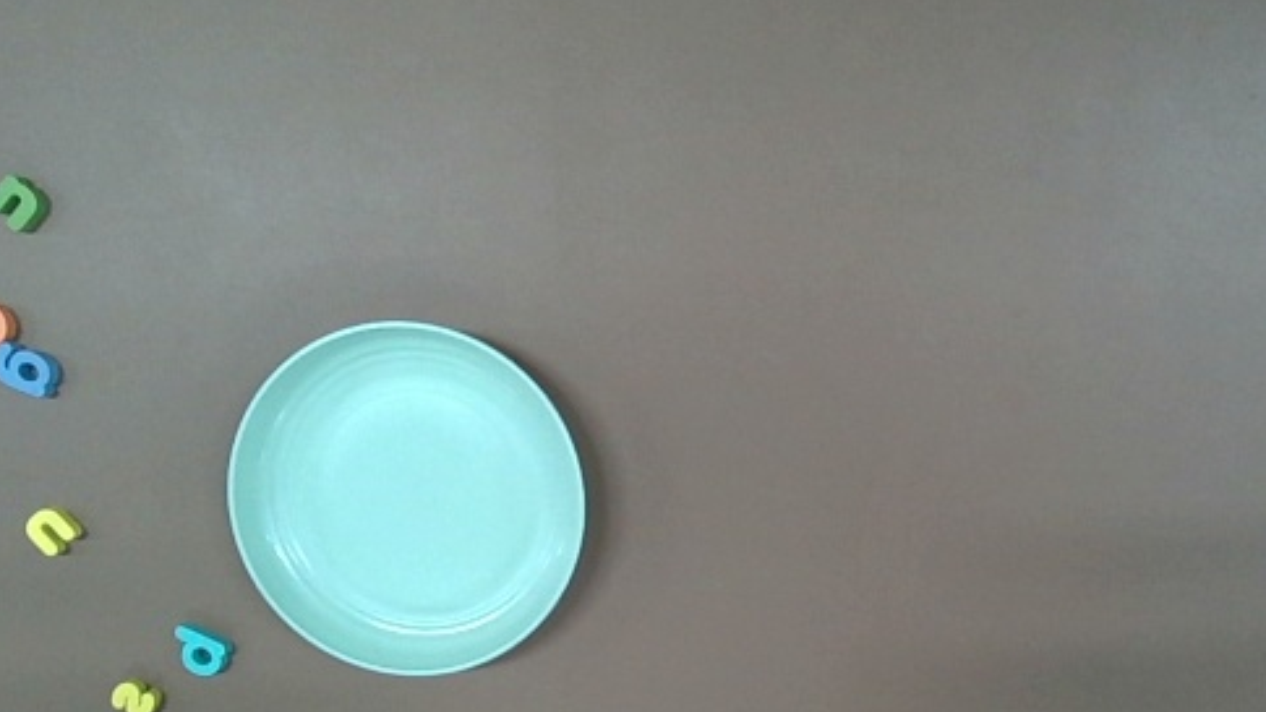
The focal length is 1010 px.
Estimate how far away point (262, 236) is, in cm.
55.6
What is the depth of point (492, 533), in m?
0.58
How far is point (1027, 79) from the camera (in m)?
0.53
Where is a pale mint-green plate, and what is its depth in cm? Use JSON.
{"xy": [403, 473], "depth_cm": 57.2}
